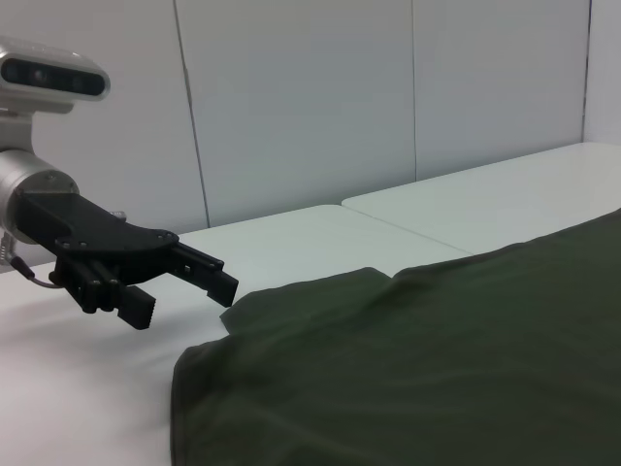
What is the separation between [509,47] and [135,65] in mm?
647

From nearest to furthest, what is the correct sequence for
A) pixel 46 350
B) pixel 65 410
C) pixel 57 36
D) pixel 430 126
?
pixel 65 410, pixel 46 350, pixel 57 36, pixel 430 126

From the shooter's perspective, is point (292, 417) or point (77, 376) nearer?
point (292, 417)

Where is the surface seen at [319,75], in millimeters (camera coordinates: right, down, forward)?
(6, -246, 910)

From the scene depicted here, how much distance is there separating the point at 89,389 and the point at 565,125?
1.010 metres

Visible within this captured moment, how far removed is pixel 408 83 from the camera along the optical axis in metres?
0.983

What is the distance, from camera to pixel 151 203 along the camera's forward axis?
849mm

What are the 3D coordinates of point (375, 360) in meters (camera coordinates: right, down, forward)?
(0.046, 0.098, 0.457)

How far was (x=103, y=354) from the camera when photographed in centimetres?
52.8

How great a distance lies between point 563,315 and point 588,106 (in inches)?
30.91

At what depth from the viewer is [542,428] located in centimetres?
36.5

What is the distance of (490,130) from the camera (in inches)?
42.75

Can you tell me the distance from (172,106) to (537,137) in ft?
2.286

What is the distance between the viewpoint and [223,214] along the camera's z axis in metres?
0.897

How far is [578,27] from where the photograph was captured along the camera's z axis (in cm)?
109.7

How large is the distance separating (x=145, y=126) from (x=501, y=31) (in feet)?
2.075

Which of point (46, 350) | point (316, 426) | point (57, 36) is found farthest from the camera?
point (57, 36)

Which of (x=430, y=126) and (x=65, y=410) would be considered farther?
(x=430, y=126)

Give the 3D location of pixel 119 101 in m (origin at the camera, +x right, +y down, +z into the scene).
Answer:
(-0.264, -0.180, 0.798)

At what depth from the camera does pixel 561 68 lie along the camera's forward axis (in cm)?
110.9

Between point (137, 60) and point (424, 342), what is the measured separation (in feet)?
1.826

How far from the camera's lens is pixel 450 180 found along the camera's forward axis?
3.321 ft

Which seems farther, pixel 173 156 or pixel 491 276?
pixel 173 156
